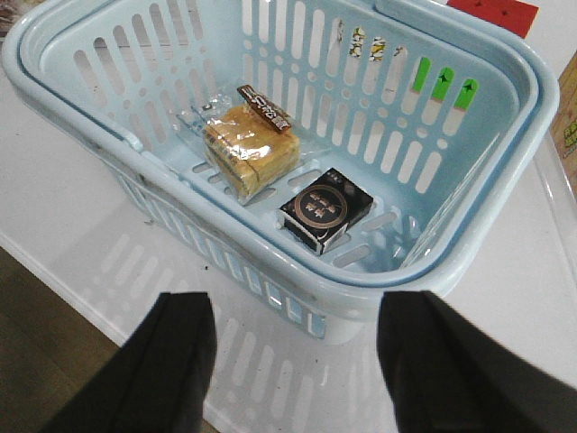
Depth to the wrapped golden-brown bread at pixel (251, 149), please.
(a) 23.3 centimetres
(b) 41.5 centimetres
(b) 41.5 centimetres
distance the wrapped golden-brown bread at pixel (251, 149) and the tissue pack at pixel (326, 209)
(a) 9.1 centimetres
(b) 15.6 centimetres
(a) 9.1 centimetres
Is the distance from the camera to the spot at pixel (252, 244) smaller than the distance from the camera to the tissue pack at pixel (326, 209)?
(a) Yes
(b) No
(a) Yes
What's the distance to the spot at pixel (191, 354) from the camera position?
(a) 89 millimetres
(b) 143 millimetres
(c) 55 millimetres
(a) 89 millimetres
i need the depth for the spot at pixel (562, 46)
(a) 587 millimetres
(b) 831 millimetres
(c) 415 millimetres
(a) 587 millimetres
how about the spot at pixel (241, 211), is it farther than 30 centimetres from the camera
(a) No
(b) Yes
(a) No
